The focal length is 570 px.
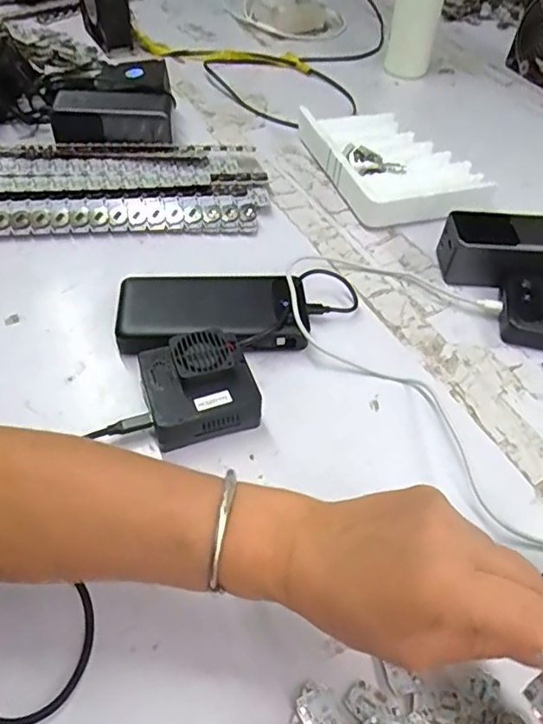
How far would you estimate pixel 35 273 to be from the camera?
522mm

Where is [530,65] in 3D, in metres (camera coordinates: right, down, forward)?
(0.396, -0.454, 0.871)

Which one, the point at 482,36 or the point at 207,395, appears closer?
the point at 207,395

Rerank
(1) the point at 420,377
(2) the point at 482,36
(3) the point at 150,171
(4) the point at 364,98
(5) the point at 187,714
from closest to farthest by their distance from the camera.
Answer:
1. (5) the point at 187,714
2. (1) the point at 420,377
3. (3) the point at 150,171
4. (4) the point at 364,98
5. (2) the point at 482,36

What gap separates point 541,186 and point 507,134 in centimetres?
12.7

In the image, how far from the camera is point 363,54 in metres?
0.913

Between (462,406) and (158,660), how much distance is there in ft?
0.936

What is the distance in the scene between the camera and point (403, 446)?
42.2 centimetres

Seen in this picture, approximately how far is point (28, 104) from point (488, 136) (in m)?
0.583

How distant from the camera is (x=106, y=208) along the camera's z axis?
0.563 metres

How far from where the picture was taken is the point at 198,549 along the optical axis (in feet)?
0.867

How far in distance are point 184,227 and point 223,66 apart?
42.5 centimetres

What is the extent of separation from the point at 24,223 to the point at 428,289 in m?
0.393

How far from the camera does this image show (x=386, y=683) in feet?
1.041

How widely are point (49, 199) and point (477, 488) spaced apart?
47.2 cm

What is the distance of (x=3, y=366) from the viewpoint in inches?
17.99

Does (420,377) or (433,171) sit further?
(433,171)

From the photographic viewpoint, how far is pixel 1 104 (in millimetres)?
681

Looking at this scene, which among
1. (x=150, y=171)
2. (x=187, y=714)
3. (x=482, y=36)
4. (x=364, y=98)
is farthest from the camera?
(x=482, y=36)

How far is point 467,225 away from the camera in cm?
53.8

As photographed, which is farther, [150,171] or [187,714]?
[150,171]

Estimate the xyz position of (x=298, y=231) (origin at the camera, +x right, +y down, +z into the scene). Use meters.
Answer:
(0.028, -0.134, 0.588)

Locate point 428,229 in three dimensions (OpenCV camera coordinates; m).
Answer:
(0.165, -0.139, 0.598)
